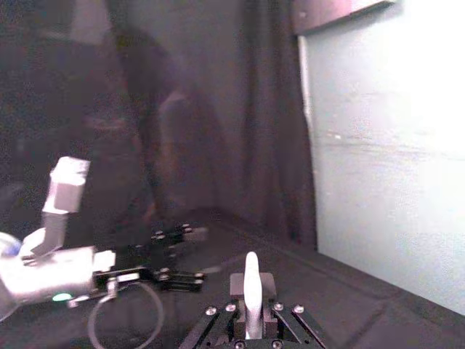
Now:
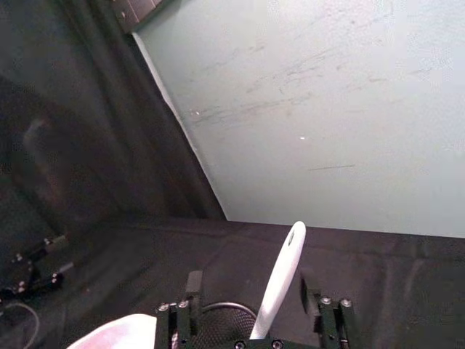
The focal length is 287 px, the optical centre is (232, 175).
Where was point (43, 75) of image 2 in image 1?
[203, 53]
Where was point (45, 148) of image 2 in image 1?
[178, 123]
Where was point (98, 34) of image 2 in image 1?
[267, 28]
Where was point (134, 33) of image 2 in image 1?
[301, 36]
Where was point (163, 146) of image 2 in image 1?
[284, 158]
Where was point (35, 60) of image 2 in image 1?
[203, 37]
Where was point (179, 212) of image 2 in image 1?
[273, 230]
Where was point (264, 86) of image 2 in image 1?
[448, 134]
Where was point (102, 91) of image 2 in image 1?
[248, 84]
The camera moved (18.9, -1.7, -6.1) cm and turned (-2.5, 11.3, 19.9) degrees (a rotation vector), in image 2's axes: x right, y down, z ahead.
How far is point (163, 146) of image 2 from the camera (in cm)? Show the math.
In image 1: (284, 158)
Lens distortion: small
With the camera's turn undone = (284, 158) rotated by (2.5, -11.3, -19.9) degrees = (217, 139)
Disparity in x = 217 - 163 = 54 px
Pixels from centre = 217 - 232 = -15 px
Depth = (focal length * move right - pixels from centre * move ahead) / disparity = (287 * 18.9 - (-15) * (-6.1)) / 54 = (5424.3 - 91.5) / 54 = 5332.8 / 54 = 98.8 cm
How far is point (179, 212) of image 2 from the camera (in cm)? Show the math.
In image 1: (273, 230)
Lens distortion: small
With the camera's turn undone = (273, 230) rotated by (2.5, -11.3, -19.9) degrees = (231, 209)
Disparity in x = 231 - 179 = 52 px
Pixels from centre = 231 - 232 = -1 px
Depth = (focal length * move right - pixels from centre * move ahead) / disparity = (287 * 18.9 - (-1) * (-6.1)) / 52 = (5424.3 - 6.1) / 52 = 5418.2 / 52 = 104.2 cm
